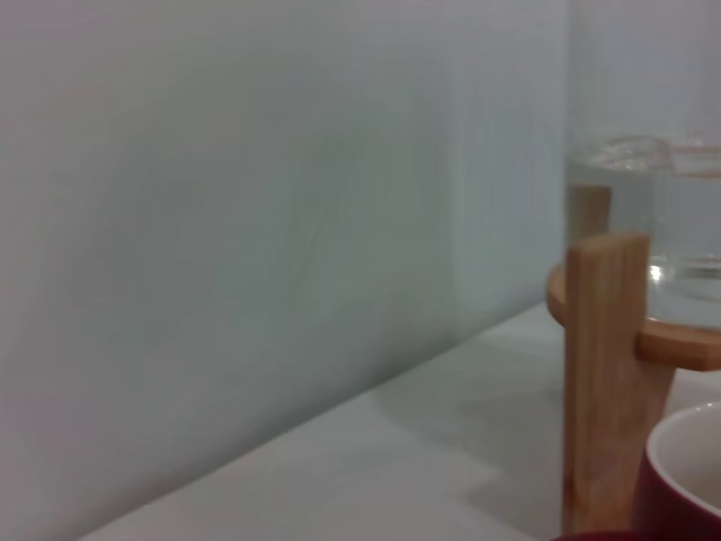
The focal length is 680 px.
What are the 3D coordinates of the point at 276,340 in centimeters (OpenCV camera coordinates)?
(-4.7, 4.1, 42.1)

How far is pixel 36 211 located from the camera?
1.020 feet

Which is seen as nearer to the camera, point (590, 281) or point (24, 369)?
point (590, 281)

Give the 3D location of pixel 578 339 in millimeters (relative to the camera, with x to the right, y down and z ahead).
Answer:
(89, 26, 271)

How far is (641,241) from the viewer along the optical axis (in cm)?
27.1

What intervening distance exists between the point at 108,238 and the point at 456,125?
10.34 inches

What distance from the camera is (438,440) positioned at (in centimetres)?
40.1

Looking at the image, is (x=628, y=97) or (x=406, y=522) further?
(x=628, y=97)

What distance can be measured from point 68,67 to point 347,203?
7.23 inches

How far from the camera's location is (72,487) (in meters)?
0.351

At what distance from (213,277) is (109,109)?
0.341 feet

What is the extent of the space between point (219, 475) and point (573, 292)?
22.4cm

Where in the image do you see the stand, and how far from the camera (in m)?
(603, 372), 0.276 m

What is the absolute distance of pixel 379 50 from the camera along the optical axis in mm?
427

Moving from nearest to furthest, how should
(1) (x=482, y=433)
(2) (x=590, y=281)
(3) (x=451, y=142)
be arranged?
(2) (x=590, y=281) → (1) (x=482, y=433) → (3) (x=451, y=142)

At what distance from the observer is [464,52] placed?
0.481 m

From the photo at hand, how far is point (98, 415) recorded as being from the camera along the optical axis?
352mm

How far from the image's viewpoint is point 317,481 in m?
0.370
